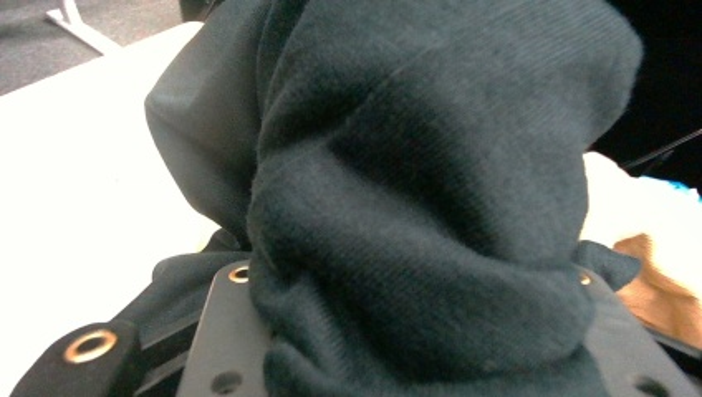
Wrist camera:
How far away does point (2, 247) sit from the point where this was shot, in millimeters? The z-distance from the camera to point (2, 247) is 295 millimeters.
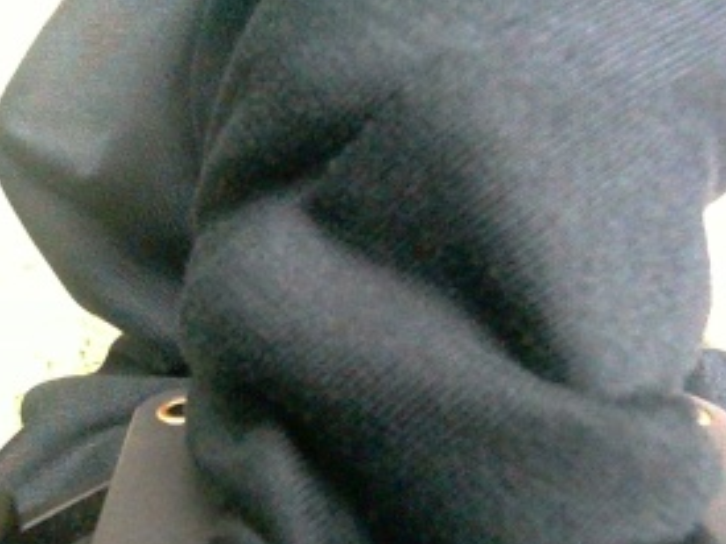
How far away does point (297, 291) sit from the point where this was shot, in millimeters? The z-distance from the camera to point (297, 291) is 61 millimeters.
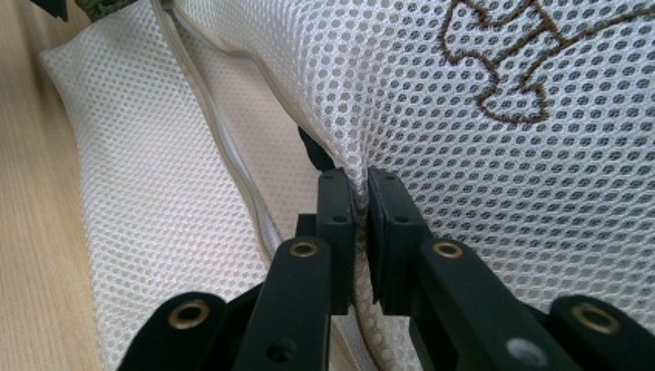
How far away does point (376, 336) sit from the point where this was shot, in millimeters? The z-distance from the camera to point (376, 336) is 98 millimeters.
